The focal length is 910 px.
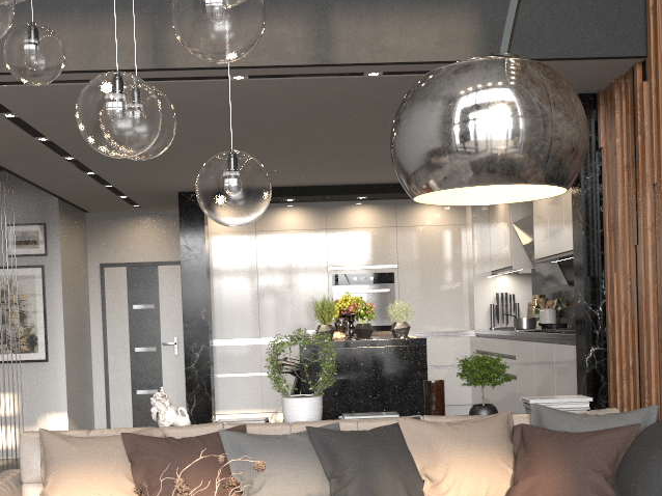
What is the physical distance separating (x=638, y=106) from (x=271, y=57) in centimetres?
201

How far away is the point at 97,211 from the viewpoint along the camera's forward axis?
10508mm

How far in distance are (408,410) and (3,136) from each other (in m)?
3.39

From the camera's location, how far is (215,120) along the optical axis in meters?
6.13

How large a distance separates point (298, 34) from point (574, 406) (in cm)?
242

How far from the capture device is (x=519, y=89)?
138cm

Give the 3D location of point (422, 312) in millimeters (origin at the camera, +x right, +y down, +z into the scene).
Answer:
(969, 688, 9559)

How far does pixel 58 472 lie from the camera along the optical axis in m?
3.97

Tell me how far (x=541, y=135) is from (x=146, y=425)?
960cm

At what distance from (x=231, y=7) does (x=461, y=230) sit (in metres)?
7.57

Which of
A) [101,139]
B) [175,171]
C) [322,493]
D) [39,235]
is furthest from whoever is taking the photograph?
[39,235]

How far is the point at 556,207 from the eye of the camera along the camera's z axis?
6950 millimetres

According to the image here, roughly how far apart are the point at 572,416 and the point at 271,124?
307 cm

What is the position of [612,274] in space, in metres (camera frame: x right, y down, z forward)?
(1.68, 0.16, 5.44)

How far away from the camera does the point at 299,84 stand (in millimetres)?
5296

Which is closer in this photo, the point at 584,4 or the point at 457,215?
the point at 584,4

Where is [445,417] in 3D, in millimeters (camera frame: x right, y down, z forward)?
(562, 831, 4391)

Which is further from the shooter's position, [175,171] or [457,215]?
[457,215]

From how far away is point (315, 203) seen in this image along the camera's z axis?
9613 mm

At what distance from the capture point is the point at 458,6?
195 inches

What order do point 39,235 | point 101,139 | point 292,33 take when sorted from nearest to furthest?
point 101,139 < point 292,33 < point 39,235

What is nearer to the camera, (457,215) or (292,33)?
(292,33)

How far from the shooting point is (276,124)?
630 centimetres
